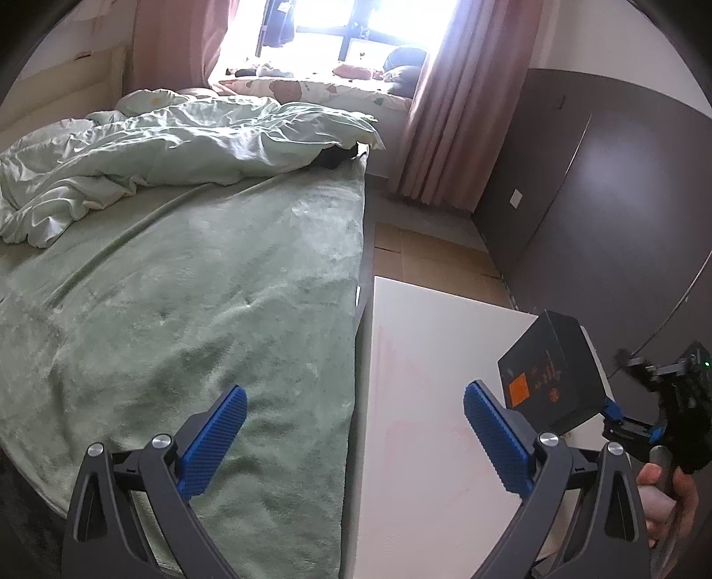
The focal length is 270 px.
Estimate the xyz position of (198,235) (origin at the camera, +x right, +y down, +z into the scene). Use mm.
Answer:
(-241, -106, 361)

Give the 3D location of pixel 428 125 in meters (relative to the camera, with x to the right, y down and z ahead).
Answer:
(0.404, -0.994, 1.250)

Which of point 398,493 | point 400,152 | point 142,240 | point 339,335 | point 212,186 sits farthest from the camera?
point 400,152

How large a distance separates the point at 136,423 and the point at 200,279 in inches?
7.56

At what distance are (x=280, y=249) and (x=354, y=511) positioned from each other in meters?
0.335

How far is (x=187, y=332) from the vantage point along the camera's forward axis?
24.7cm

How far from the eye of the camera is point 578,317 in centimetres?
73.5

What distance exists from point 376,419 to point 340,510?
9.1 cm

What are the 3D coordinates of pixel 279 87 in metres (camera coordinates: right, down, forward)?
(-0.459, -1.306, 1.220)

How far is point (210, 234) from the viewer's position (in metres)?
0.367

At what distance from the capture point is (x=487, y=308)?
0.381 metres

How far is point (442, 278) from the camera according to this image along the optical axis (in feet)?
3.866

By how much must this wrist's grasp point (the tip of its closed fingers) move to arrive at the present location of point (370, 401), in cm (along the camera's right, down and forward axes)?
(1.4, 5.6, 11.5)

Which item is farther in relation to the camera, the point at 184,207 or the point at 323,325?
the point at 184,207

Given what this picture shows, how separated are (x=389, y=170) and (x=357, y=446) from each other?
1709 mm

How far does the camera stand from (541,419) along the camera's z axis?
0.669 feet

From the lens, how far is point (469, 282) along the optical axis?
1.203 m

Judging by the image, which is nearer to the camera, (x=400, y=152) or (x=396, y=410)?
(x=396, y=410)

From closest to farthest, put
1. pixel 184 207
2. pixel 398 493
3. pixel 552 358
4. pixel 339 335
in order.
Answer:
pixel 398 493
pixel 552 358
pixel 339 335
pixel 184 207

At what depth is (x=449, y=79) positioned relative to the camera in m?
1.025

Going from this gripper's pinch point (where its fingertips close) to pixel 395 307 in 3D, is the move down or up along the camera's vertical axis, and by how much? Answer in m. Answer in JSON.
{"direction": "up", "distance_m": 0.031}

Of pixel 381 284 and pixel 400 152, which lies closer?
pixel 381 284

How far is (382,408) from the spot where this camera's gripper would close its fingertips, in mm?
132

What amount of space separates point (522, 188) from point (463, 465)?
1.419m

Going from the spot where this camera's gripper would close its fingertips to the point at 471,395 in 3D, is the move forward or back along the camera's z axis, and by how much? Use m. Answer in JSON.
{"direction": "back", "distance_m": 0.026}

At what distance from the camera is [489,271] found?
1310 millimetres

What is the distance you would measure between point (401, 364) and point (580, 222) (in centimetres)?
100.4
